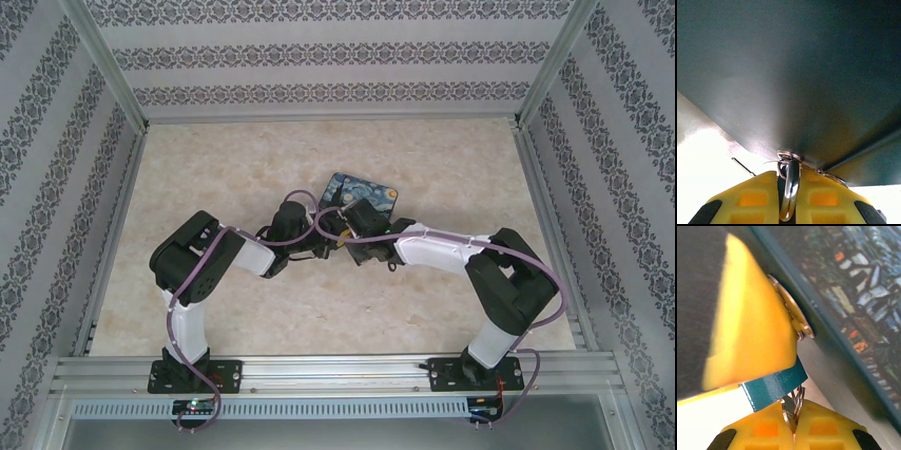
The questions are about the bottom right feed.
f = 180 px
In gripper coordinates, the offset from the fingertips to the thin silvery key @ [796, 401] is 0.000 m to the right, 0.016 m up and 0.011 m back.
